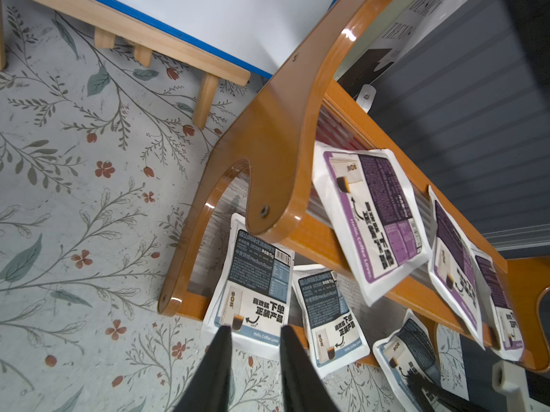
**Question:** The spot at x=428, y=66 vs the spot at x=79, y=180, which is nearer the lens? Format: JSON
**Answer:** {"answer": "spot at x=79, y=180"}

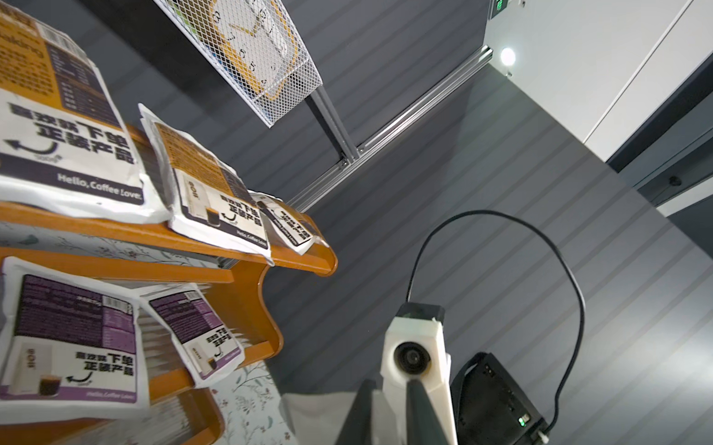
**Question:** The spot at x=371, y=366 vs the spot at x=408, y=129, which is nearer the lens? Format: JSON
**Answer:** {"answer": "spot at x=371, y=366"}

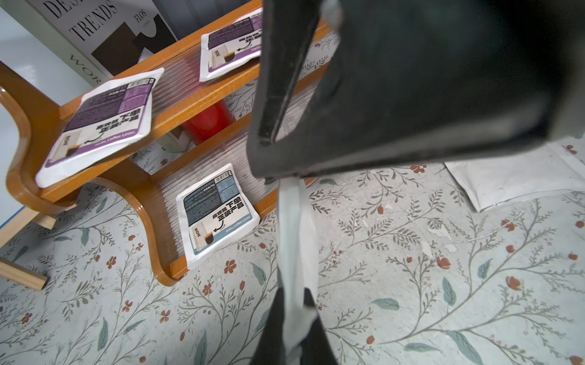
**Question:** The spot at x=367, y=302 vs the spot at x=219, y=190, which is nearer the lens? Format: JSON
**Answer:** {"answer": "spot at x=367, y=302"}

